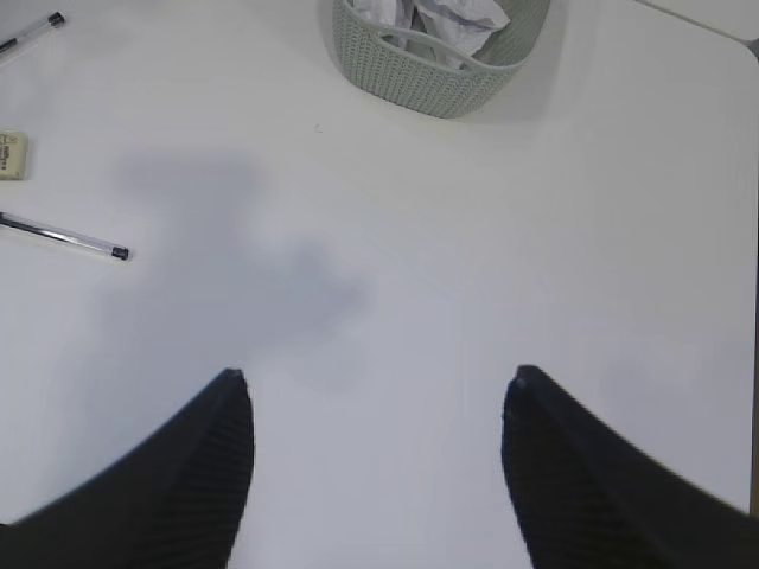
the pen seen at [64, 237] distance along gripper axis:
0.27 m.
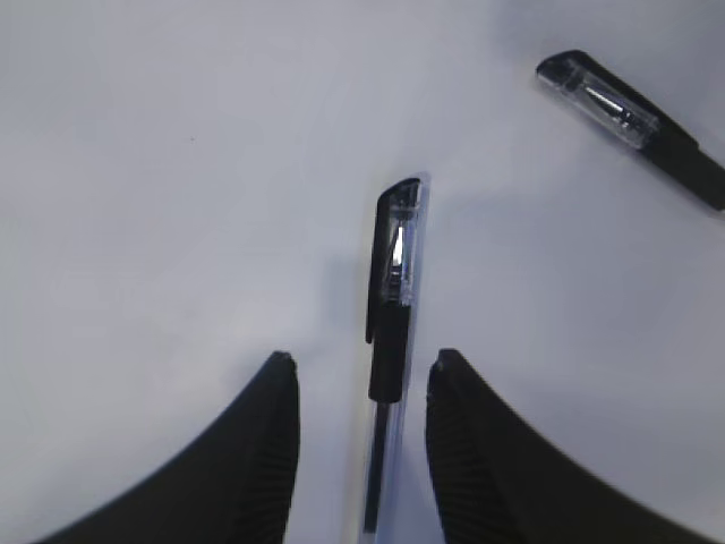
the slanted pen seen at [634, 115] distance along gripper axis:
0.06 m.
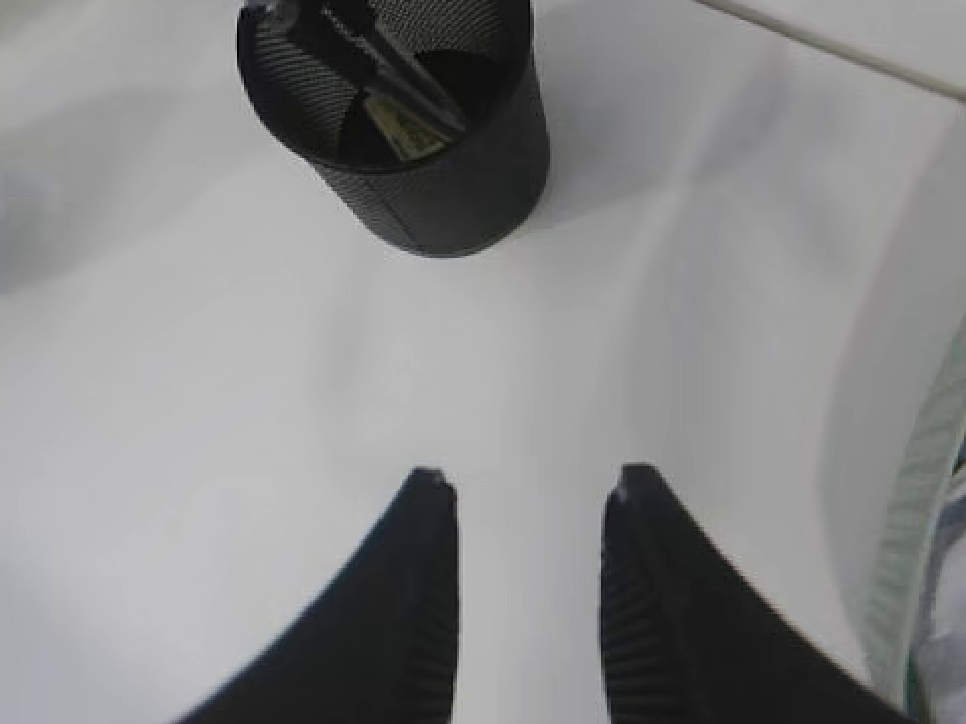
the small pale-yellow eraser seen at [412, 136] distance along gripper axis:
0.25 m.
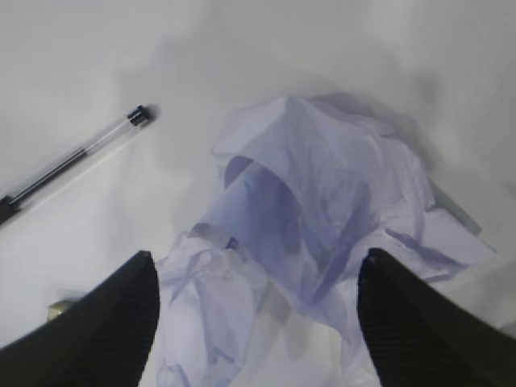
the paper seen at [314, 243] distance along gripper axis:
0.01 m.
